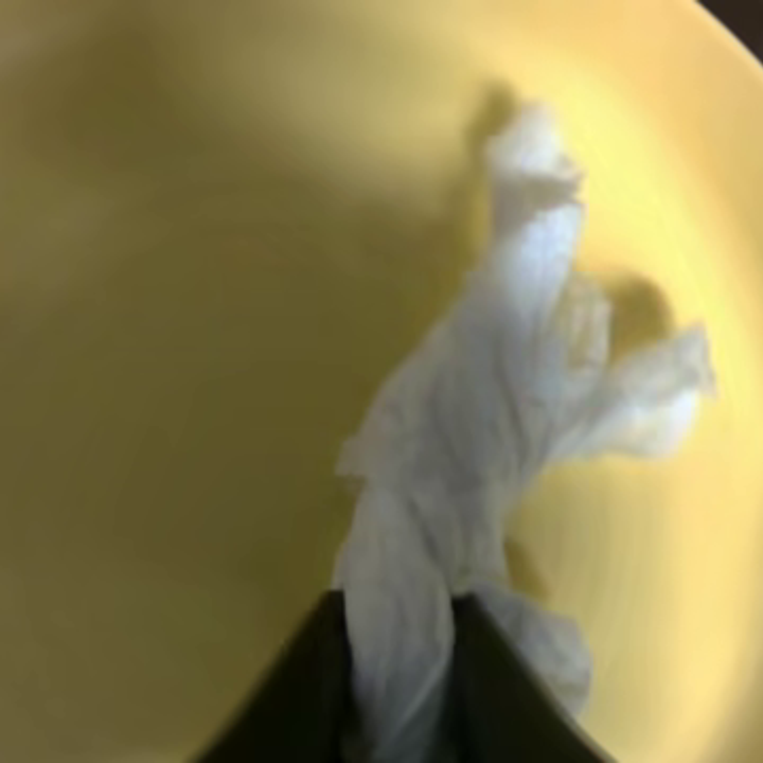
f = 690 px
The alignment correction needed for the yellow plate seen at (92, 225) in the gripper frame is 4.6 cm left and 4.7 cm up.
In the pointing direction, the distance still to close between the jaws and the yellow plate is 3.7 cm.
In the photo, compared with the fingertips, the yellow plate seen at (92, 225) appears higher.
